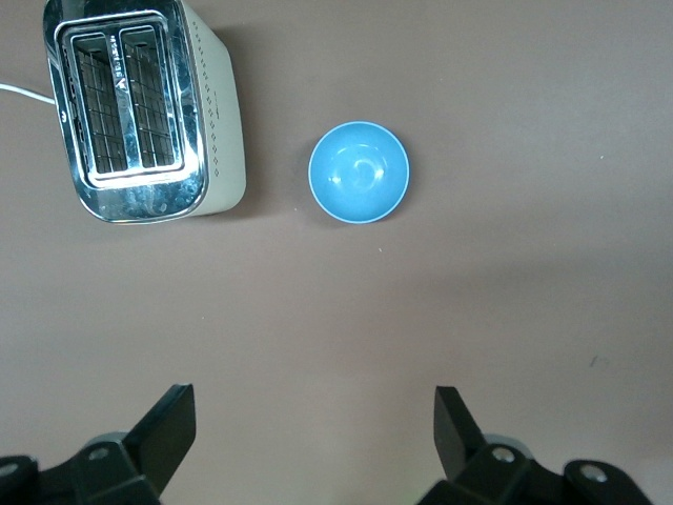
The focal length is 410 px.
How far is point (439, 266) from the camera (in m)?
0.614
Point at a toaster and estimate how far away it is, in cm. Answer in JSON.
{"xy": [143, 83], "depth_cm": 43.5}
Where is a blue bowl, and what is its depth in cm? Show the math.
Location: (359, 165)
Endpoints: (323, 208), (394, 137)
Size in pixels = √((394 - 323)² + (208 - 137)²) = 100 px
Physical size ≈ 13.9 cm
Distance = focal length · physical size / size in pixels = 410 · 13.9 / 100 = 57.0 cm
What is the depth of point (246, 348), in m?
0.648
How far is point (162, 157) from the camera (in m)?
0.446
